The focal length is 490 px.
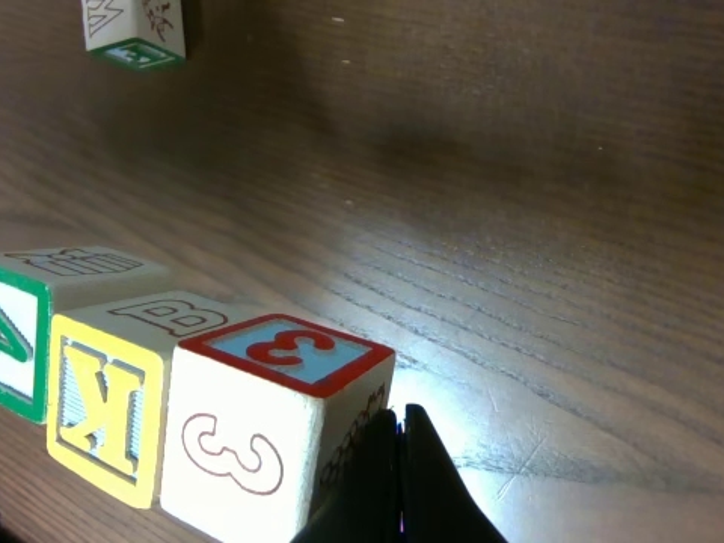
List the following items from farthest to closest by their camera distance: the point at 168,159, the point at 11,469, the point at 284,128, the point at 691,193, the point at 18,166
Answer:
the point at 11,469, the point at 18,166, the point at 168,159, the point at 284,128, the point at 691,193

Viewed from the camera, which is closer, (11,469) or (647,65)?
(647,65)

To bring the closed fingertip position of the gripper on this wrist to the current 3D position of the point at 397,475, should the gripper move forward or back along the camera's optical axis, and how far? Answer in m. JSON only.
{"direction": "back", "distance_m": 0.022}

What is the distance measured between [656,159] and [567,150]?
30 mm

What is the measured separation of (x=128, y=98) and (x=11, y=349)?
7.30 inches

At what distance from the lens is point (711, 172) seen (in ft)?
0.52

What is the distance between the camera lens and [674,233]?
6.42 inches

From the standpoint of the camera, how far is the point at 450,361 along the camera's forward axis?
0.20m

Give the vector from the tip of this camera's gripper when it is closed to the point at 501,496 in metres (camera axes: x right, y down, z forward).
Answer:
(0.052, 0.057, 0.099)

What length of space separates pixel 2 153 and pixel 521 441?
1.062ft

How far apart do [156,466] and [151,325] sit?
28mm

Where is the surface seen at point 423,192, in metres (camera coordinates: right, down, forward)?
(0.025, -0.032, 0.198)

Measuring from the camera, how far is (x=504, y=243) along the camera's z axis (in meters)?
0.19

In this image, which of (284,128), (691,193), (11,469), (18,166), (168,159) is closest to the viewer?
(691,193)

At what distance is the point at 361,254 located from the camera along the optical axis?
210 mm

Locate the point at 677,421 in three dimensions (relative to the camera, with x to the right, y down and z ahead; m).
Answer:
(0.112, 0.053, 0.167)

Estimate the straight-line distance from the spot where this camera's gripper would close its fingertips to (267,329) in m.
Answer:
0.03

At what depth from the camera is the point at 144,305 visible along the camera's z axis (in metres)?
0.11

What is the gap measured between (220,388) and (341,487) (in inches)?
1.14

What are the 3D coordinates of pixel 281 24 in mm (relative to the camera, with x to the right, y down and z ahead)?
(-36, -110, 218)

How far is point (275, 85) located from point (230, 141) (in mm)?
34

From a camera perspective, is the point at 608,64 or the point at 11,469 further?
the point at 11,469

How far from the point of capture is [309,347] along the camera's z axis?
95 millimetres

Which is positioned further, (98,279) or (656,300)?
(656,300)

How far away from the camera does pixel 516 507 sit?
192mm

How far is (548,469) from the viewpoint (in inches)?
7.32

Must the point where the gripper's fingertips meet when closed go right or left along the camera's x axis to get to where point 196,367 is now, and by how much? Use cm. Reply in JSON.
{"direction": "left", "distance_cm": 3.3}
